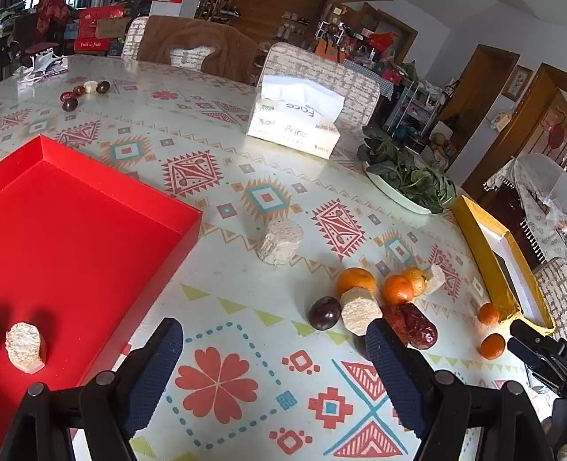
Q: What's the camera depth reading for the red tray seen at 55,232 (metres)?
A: ~0.18 m
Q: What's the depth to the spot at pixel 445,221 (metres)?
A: ~0.48 m
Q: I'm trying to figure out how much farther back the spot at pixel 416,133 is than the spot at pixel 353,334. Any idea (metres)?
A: ~3.21 m
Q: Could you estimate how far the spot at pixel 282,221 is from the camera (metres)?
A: ~0.25 m
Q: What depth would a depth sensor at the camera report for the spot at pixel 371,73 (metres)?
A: ~2.40 m
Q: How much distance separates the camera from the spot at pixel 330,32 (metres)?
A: ~2.16 m
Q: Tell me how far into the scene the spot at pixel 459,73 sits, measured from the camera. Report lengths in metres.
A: ~2.92 m
